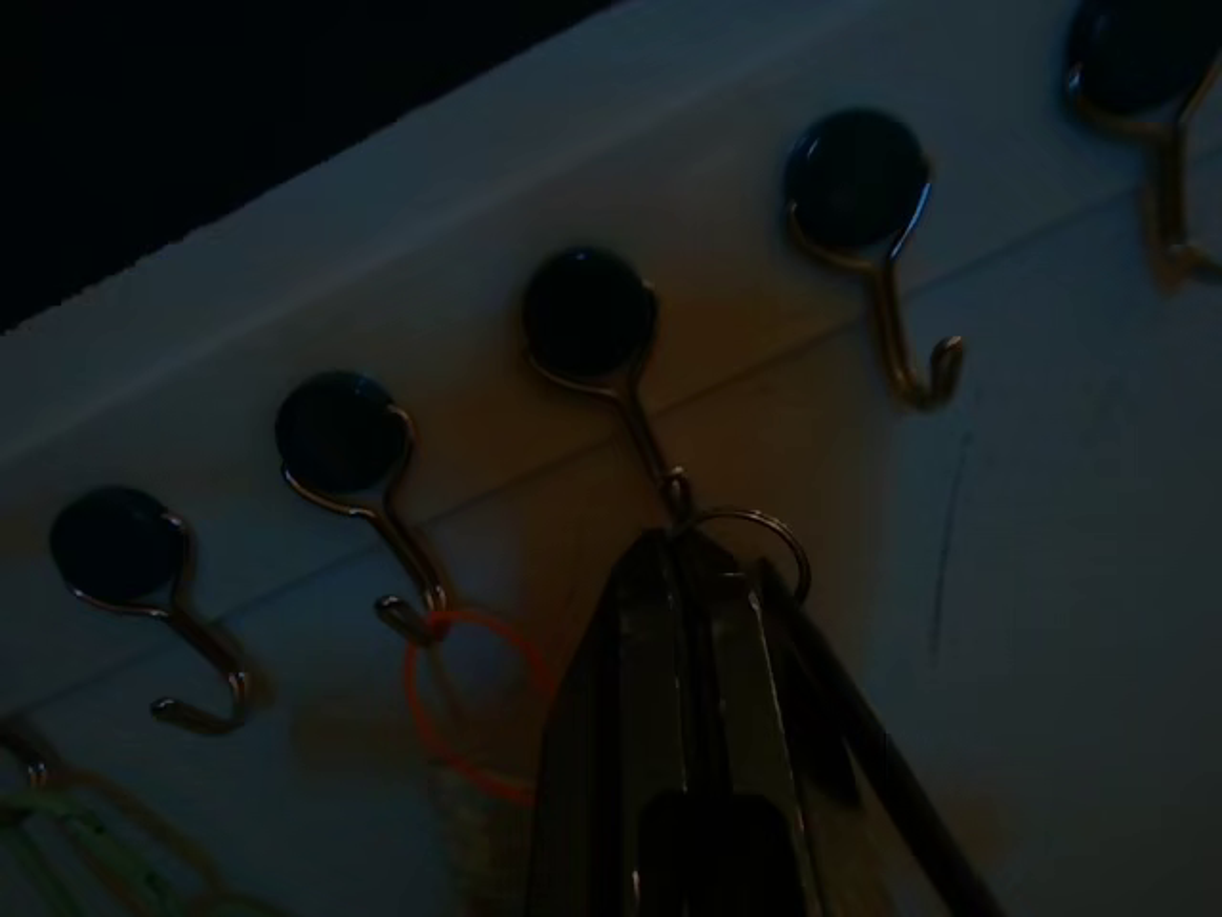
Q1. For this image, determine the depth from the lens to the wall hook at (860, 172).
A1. Close to 101 mm.

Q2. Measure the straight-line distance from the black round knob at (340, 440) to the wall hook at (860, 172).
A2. About 80 mm apart.

